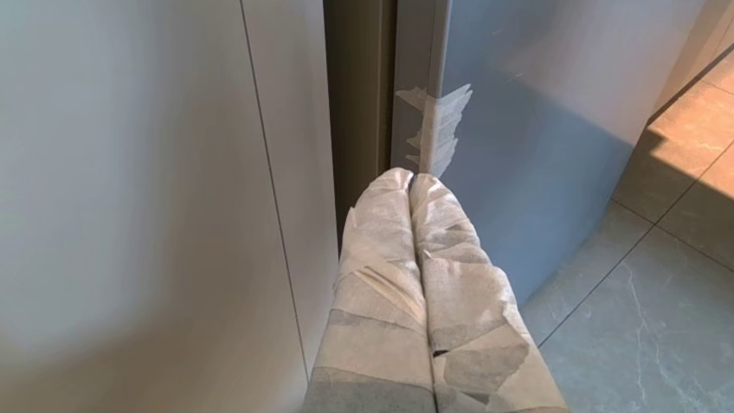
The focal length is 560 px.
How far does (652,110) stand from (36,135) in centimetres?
93.4

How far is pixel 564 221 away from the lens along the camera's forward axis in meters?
0.934

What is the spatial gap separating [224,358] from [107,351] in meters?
0.150

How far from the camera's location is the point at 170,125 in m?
0.356

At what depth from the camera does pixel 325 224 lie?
0.565m

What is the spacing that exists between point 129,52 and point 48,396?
0.265m

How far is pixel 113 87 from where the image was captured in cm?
31.3

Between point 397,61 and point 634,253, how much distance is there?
37.82 inches

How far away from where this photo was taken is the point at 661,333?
1.074 m

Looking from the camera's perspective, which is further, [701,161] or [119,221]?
[701,161]

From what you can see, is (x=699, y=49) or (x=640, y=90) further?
(x=699, y=49)

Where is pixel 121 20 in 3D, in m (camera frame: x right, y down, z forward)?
(-0.129, -0.097, 0.296)

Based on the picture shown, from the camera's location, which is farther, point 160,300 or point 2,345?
point 160,300

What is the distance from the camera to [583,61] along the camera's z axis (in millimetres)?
597

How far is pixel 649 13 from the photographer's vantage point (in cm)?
66.6

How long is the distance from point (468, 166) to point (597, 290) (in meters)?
0.744

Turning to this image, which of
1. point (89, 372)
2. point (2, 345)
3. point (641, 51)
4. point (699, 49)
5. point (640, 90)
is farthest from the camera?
point (699, 49)

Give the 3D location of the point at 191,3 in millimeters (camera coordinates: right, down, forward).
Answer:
(-100, -115, 321)

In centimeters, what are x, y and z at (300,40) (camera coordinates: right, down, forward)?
(-4.8, -11.8, 40.3)

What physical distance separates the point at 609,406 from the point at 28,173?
0.977m

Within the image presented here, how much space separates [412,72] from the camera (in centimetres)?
42.8

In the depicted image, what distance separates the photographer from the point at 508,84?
1.621 ft

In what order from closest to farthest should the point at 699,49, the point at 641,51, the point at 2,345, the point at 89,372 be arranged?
1. the point at 2,345
2. the point at 89,372
3. the point at 641,51
4. the point at 699,49
